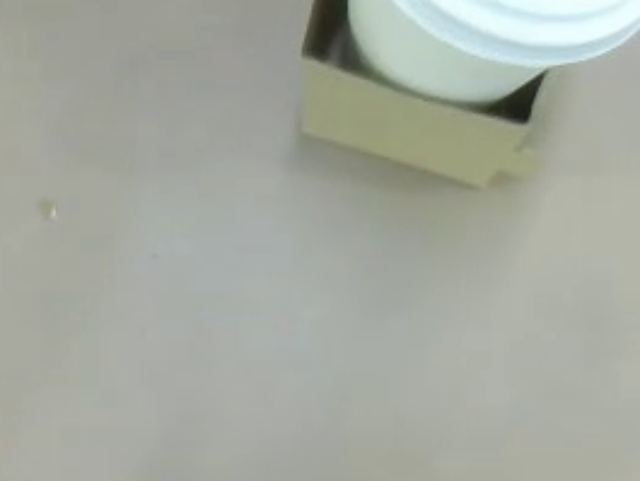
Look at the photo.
In this picture, how far from the camera is the spot at pixel (32, 274), in inches? Digits only. 14.4
Camera distance of the spot at pixel (211, 88), in inches? Digits only. 14.9
The spot at pixel (39, 361) and the spot at pixel (18, 402): distance, in inches? Digits only. 0.8
Is the spot at pixel (472, 354) less than 29 inches away from where the picture was taken? yes
Estimate the distance between the camera and the spot at pixel (39, 361). In inches, please. Digits only. 14.2
What is the distance between the camera and the spot at pixel (18, 402), in inches? Digits only. 14.0
Estimate how far from the lens the spot at pixel (573, 163) is. In inches, please. Digits only. 14.9
Is the spot at pixel (547, 395) nearer than 20 inches to the camera or not? yes
